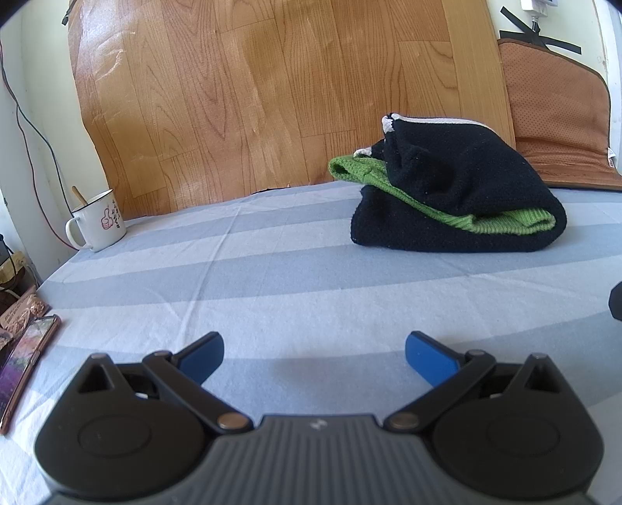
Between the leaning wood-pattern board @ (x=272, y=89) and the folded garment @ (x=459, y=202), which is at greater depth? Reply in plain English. Of the leaning wood-pattern board @ (x=272, y=89) and the folded garment @ (x=459, y=202), the one farther from the camera is the leaning wood-pattern board.
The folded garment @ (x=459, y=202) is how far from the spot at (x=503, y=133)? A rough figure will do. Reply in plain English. The direct distance between the spot at (x=503, y=133) and the folded garment @ (x=459, y=202) works out to 27 cm.
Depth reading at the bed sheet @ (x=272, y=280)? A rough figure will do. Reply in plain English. The camera is separated from the bed sheet @ (x=272, y=280) by 22 cm.
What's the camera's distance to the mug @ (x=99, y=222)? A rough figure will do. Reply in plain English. The distance from the camera to the mug @ (x=99, y=222) is 35 cm.
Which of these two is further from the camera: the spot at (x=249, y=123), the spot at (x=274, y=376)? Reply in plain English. Of the pair the spot at (x=249, y=123) and the spot at (x=274, y=376), the one farther out is the spot at (x=249, y=123).
